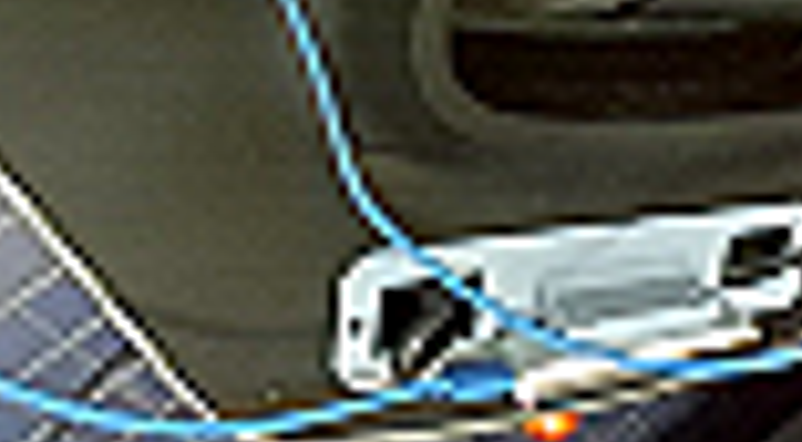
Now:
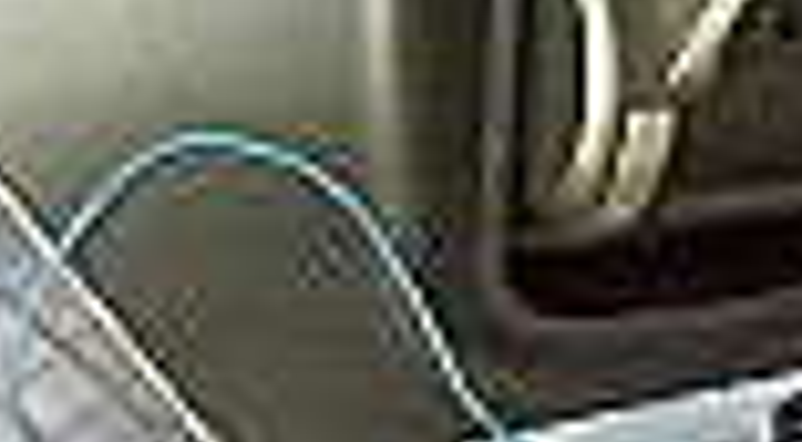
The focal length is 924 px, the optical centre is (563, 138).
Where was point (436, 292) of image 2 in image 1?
[353, 64]
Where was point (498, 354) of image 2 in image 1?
[420, 149]
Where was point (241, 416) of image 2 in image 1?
[80, 187]
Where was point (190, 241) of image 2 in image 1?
out of view
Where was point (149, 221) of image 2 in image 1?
out of view
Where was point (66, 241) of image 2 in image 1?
out of view
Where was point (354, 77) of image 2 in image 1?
out of view
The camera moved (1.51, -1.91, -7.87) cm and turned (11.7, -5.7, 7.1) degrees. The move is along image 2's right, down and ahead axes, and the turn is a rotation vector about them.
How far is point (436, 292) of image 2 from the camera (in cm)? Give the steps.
In image 1: (353, 64)
Lens distortion: small
Without the rotation = (353, 64) rotated by (-11.7, 5.7, -7.1) degrees = (451, 273)
Disparity in y = 273 - 292 = -19 px
Pixels from centre = 273 - 138 = 135 px
Depth = (focal length × move down - pixels from centre × move ahead) / disparity = (924 × (-1.91) - 135 × (-7.87)) / (-19) = (-1764.84 - (-1062.45)) / (-19) = -702.39 / (-19) = 37.0 cm
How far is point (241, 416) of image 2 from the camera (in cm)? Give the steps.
In image 1: (80, 187)
Lens distortion: small
Without the rotation = (80, 187) rotated by (-11.7, 5.7, -7.1) degrees = (197, 428)
Disparity in x = 197 - 241 = -44 px
Pixels from centre = 197 - 563 = -366 px
Depth = (focal length × move right - pixels from centre × move ahead) / disparity = (924 × 1.51 - (-366) × (-7.87)) / (-44) = (1395.24 - 2880.42) / (-44) = -1485.18 / (-44) = 33.8 cm
